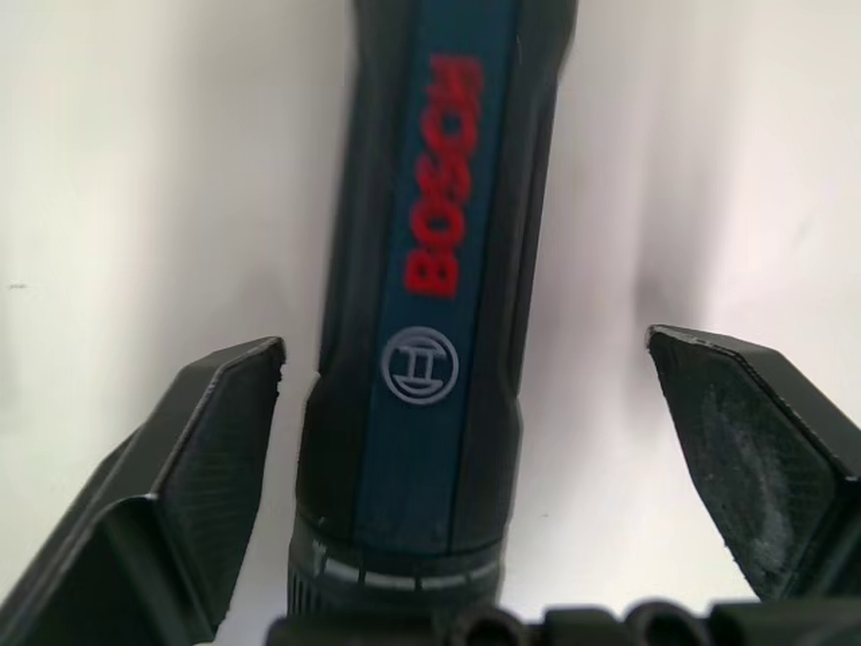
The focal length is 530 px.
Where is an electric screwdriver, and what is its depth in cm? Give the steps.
Pixel: (410, 436)
Opposite edges: (327, 293), (526, 318)
Apparent size = sqrt((526 - 327)^2 + (318 - 293)^2) = 201 px
Actual size ≈ 3.2 cm
Depth = focal length * actual size / apparent size = 530 * 3.2 / 201 = 8.4 cm
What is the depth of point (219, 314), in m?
0.104
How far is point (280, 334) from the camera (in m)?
0.104
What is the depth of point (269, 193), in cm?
10.1
